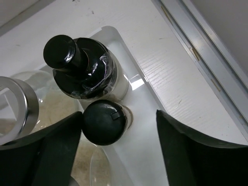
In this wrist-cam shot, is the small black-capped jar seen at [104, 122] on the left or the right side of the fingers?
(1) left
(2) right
1
